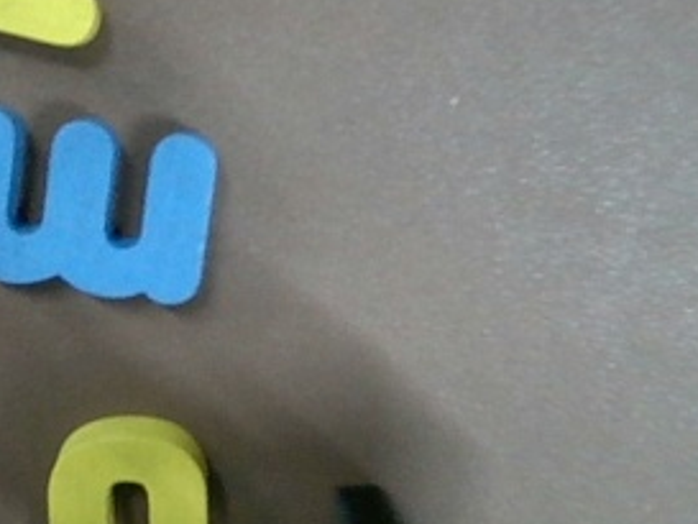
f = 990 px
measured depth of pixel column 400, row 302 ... 15 cm.
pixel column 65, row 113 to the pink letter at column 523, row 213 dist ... Pink letter not visible.
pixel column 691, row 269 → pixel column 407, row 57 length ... 5 cm.
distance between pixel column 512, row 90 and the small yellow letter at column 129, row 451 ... 8 cm.
